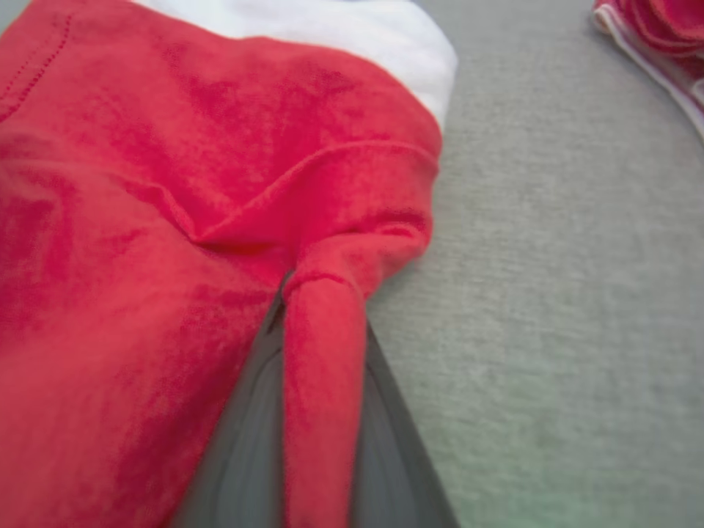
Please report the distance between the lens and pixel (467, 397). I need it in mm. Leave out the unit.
86

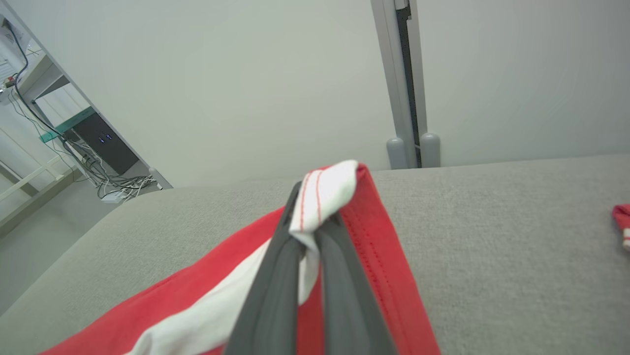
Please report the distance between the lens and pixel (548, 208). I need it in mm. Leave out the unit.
187

